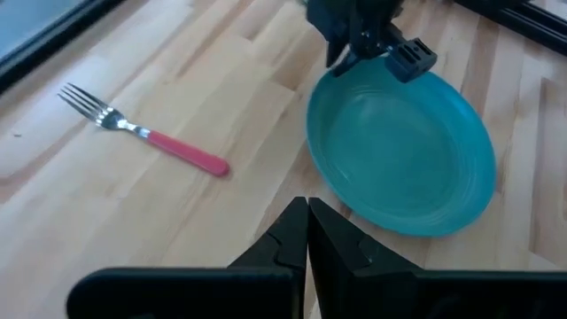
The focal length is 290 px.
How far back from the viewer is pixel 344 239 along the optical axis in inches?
2.83

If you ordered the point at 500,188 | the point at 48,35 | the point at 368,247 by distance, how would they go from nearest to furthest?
the point at 368,247, the point at 48,35, the point at 500,188

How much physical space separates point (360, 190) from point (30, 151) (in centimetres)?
35.6

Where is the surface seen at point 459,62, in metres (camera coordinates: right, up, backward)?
(0.290, 0.166, -0.475)

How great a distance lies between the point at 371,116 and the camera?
383 millimetres

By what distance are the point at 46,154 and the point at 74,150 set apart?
1.03 inches

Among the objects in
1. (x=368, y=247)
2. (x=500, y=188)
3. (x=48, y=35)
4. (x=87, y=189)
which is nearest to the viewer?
(x=368, y=247)

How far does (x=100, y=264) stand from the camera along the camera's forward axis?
0.870 ft

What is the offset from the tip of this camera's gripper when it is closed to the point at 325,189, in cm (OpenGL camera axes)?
(3.6, -1.2, -22.5)

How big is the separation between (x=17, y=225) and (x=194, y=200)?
0.160m

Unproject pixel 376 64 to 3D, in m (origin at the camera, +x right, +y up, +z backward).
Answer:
(0.126, 0.135, -0.393)

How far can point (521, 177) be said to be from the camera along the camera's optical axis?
0.394 meters

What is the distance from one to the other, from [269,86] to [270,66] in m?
0.036

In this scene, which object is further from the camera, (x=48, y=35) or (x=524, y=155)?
(x=524, y=155)

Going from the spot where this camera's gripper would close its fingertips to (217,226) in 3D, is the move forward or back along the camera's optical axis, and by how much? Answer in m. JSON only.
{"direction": "forward", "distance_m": 0.187}

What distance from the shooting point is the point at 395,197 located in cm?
34.2

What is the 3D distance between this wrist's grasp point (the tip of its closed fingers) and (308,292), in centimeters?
21.0

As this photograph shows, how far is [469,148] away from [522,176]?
9.8cm

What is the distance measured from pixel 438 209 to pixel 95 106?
420 millimetres

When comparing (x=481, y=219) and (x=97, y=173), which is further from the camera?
(x=481, y=219)

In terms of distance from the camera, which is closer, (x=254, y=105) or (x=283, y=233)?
(x=283, y=233)

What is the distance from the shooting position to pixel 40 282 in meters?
0.252

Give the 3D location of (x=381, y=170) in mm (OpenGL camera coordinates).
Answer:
(118, -10, -352)

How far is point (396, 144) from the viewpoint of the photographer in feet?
1.218

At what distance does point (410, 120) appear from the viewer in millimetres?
391

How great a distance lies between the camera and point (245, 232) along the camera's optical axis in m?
0.299

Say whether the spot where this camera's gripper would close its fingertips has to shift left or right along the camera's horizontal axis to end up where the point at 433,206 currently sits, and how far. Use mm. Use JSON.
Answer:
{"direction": "right", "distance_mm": 169}
